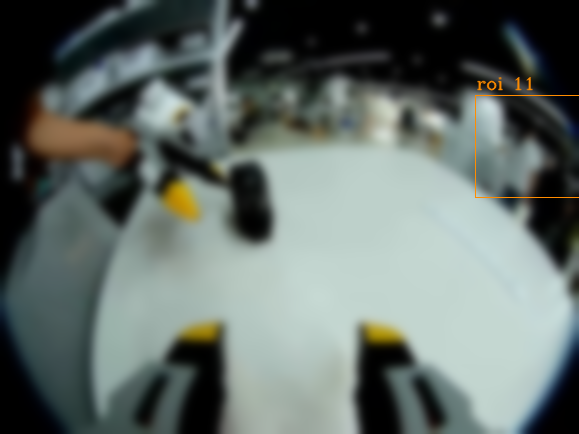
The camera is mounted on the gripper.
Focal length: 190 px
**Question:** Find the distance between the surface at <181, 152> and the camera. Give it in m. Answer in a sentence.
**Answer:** The surface at <181, 152> sits about 0.226 m away.

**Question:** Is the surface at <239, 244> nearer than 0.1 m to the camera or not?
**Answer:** no

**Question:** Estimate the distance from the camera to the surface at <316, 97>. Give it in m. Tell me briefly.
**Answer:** Approximately 4.889 m.

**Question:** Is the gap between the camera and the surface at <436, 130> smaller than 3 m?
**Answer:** no

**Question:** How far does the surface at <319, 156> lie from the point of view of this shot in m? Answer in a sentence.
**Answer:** The surface at <319, 156> sits about 0.535 m away.

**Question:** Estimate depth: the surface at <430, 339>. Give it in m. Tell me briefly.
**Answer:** Approximately 0.129 m.

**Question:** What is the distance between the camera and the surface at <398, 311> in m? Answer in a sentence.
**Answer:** Its depth is about 0.161 m.

